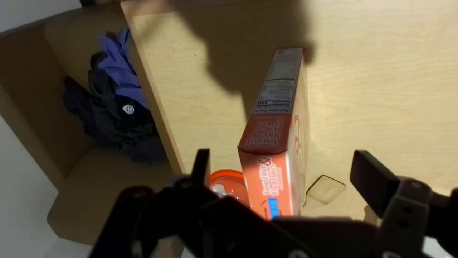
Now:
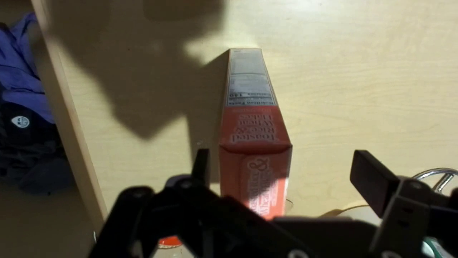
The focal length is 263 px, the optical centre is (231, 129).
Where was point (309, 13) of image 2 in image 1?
[349, 11]
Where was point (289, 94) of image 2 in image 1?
[335, 86]
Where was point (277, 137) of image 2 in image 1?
[278, 142]
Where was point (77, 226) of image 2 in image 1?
hidden
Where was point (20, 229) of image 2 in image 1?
hidden
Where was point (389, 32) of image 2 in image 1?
[442, 20]
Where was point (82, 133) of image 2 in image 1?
[167, 120]
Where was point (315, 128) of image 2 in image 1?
[364, 116]
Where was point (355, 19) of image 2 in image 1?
[399, 11]
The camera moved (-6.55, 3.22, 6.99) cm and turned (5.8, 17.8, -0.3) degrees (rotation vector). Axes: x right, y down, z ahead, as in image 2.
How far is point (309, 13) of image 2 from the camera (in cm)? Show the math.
In image 1: (349, 11)
Lens distortion: small
Without the rotation = (349, 11) rotated by (-5.8, -17.8, 0.3) degrees = (258, 50)
Disparity in x = 258 - 309 = -51 px
Pixels from centre = 258 - 231 = 27 px
Depth = (focal length × move right - pixels from centre × move ahead) / disparity = (263 × (-6.55) - 27 × 6.99) / (-51) = (-1722.65 - 188.73) / (-51) = -1911.38 / (-51) = 37.5 cm
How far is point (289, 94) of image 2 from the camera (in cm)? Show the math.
In image 1: (335, 86)
Lens distortion: small
Without the rotation = (335, 86) rotated by (-5.8, -17.8, 0.3) degrees = (248, 115)
Disparity in x = 248 - 289 = -41 px
Pixels from centre = 248 - 231 = 17 px
Depth = (focal length × move right - pixels from centre × move ahead) / disparity = (263 × (-6.55) - 17 × 6.99) / (-41) = (-1722.65 - 118.83) / (-41) = -1841.48 / (-41) = 44.9 cm
